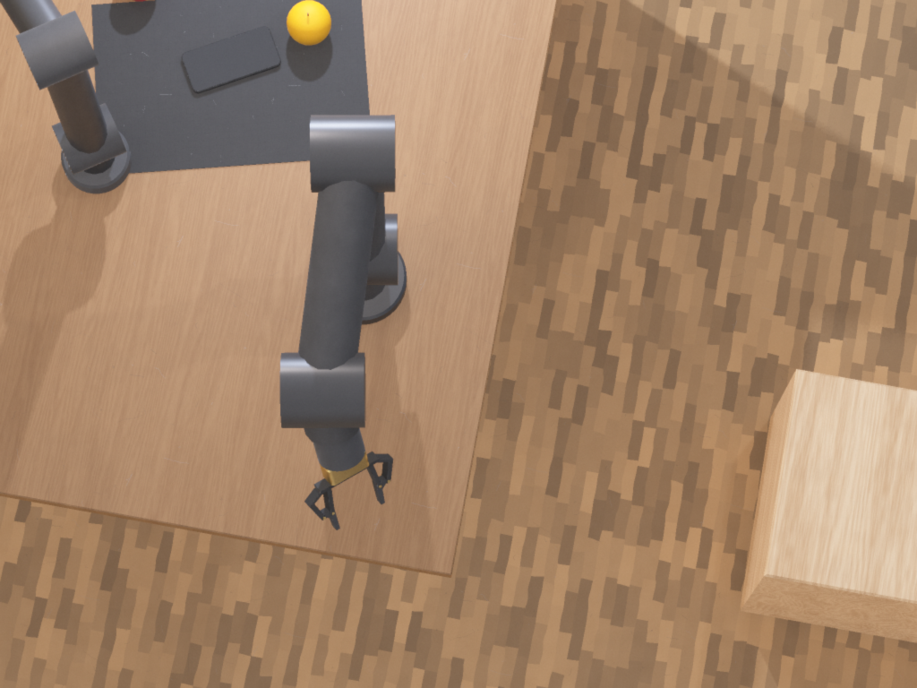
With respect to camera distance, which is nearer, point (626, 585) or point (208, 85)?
point (208, 85)

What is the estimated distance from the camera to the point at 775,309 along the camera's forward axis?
5354 millimetres

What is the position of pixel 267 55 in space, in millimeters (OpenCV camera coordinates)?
(-304, -458, 4537)

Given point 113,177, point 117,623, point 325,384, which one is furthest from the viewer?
point 117,623

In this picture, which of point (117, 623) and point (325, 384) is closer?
point (325, 384)

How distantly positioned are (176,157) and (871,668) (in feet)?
5.382

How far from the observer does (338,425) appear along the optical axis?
3995 millimetres

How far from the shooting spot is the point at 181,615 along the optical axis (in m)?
5.201

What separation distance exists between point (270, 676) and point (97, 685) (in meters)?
0.315

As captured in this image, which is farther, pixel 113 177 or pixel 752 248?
pixel 752 248

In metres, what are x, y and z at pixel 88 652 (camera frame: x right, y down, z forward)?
(-0.673, 0.561, 5.183)

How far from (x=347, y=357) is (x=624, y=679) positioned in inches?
55.64

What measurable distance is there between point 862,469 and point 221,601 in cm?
119.9

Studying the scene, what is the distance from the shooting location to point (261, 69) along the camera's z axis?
14.868 feet

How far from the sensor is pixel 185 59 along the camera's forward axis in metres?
4.535

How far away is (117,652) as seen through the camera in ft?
17.008

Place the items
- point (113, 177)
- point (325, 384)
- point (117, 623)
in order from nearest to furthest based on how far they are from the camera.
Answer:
point (325, 384) < point (113, 177) < point (117, 623)

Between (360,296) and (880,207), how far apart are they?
1.716 meters

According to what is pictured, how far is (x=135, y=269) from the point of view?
4459mm

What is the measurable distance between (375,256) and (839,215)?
4.750 ft

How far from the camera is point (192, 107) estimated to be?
14.842 ft

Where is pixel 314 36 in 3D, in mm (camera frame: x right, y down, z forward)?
(-227, -486, 4502)

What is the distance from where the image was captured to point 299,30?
4.498 m
